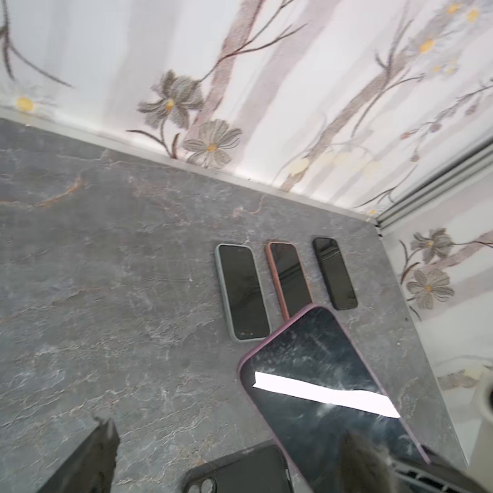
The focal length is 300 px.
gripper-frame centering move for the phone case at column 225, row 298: 0.1 centimeters right / 15.9 centimeters down
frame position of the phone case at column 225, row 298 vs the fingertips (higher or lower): higher
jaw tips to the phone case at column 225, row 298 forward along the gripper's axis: 32.8 centimeters
